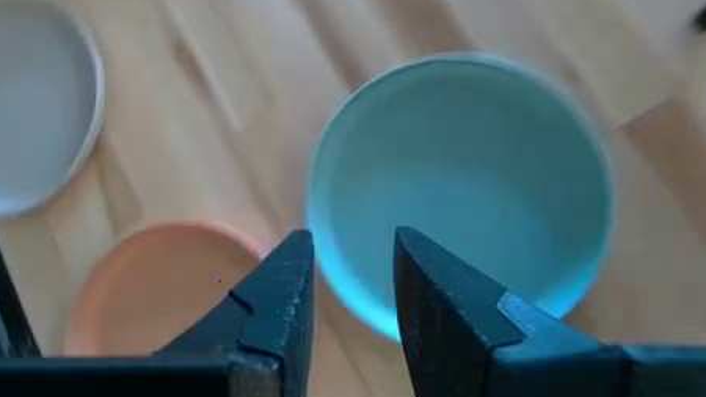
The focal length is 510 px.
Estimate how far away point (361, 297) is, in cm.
33.9
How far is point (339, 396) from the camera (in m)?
0.343
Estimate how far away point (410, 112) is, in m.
0.346
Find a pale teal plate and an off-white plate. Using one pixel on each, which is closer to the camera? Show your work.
Pale teal plate: pixel (462, 156), depth: about 33.8 cm
Off-white plate: pixel (11, 79), depth: about 44.4 cm
Compare the depths: 33.8 < 44.4
Closer to the camera: pale teal plate
